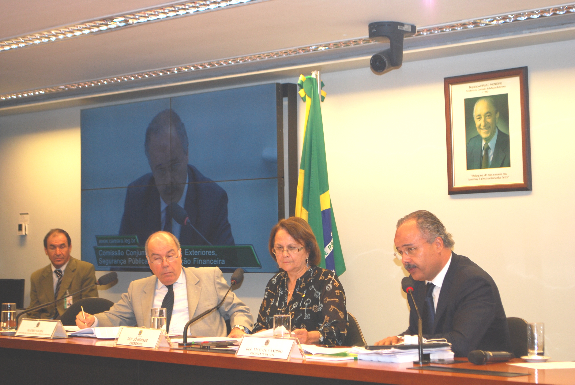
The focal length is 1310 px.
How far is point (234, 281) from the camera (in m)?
5.409
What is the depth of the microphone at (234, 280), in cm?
543.8
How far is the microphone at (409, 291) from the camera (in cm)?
454.7
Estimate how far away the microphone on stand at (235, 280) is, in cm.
543.8
